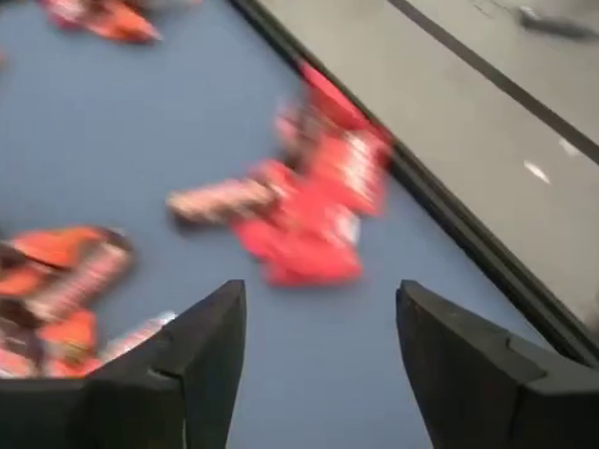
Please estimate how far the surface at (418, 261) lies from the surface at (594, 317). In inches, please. 44.4 in
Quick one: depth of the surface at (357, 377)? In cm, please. 28.9 cm
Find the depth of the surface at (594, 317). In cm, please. 115.4 cm
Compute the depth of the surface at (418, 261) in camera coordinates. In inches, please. 13.1 in
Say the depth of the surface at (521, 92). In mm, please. 1585 mm
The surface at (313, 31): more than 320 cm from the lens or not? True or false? false
